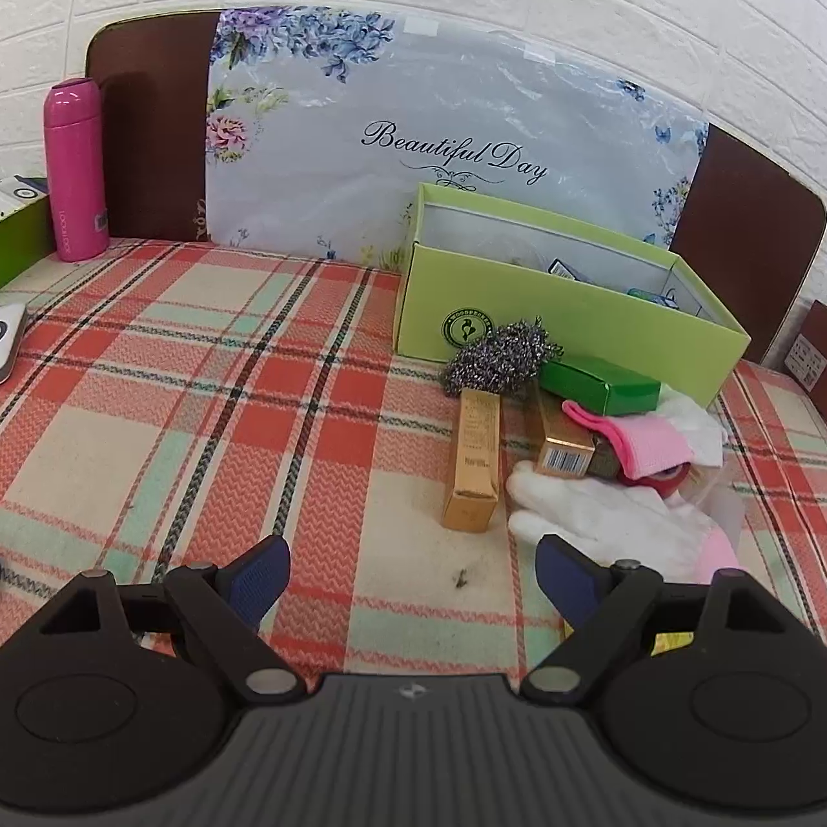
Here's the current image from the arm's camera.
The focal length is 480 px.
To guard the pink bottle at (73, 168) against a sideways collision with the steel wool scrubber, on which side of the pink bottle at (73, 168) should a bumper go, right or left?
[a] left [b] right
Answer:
[b]
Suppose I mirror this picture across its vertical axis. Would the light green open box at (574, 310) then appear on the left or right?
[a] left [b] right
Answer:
[a]
